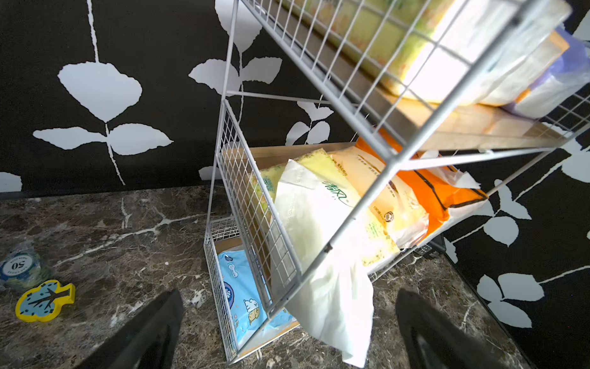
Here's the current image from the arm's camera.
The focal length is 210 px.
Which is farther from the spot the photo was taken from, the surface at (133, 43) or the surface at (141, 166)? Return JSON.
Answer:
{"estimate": "surface at (141, 166)"}
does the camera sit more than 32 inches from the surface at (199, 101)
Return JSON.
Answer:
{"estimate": false}
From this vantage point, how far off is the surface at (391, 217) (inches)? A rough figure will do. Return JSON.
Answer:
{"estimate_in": 9}
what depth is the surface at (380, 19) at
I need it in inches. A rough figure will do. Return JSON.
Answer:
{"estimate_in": 3}
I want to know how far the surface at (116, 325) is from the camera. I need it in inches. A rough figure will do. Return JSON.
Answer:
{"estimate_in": 13}
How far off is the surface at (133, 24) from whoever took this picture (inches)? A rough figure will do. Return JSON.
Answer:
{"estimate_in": 12}
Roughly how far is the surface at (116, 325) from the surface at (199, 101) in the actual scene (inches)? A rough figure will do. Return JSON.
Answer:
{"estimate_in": 15}
